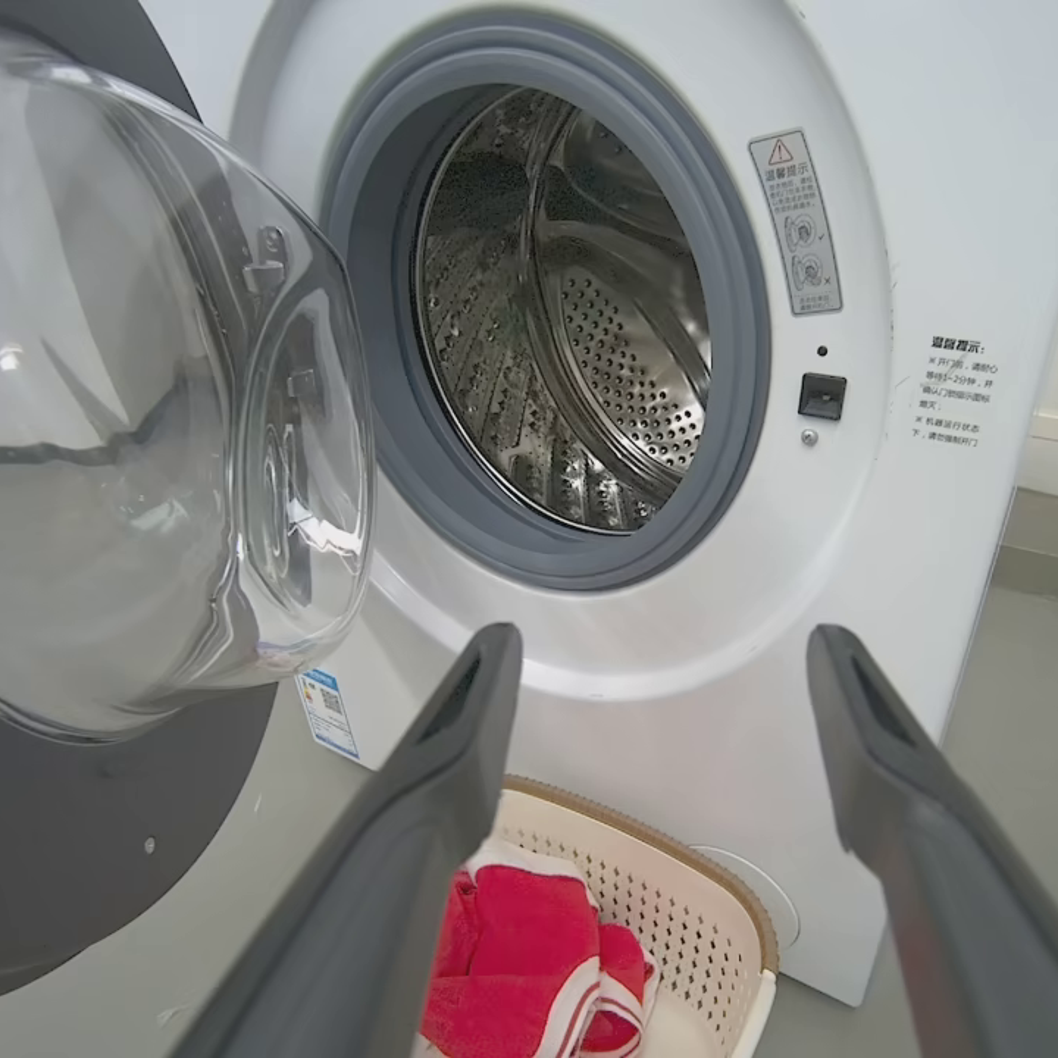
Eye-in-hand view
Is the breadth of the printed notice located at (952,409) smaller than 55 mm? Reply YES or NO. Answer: YES
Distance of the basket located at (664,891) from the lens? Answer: Maybe 50.5 cm.
